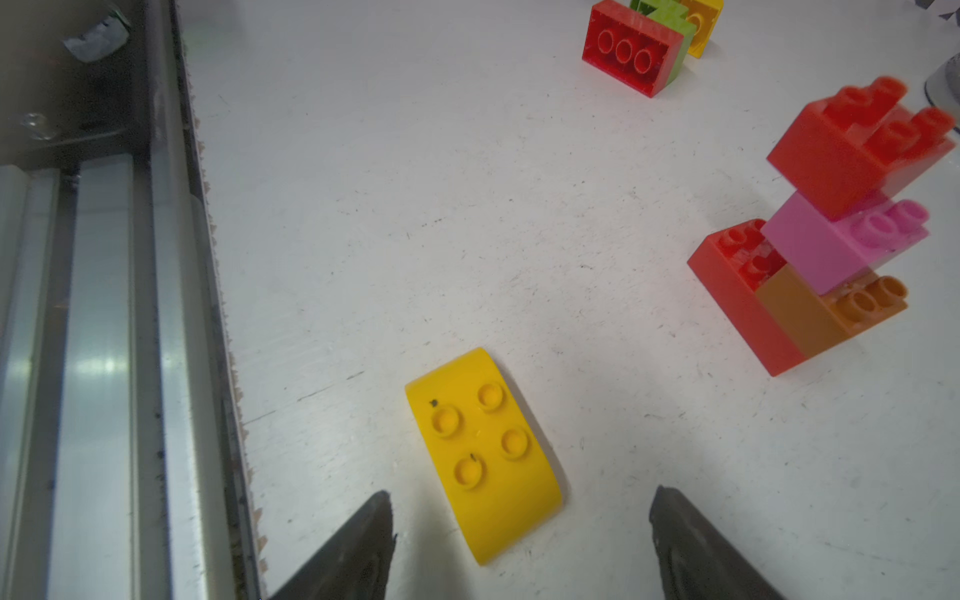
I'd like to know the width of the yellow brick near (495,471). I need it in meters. 0.031
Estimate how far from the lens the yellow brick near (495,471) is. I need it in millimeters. 102
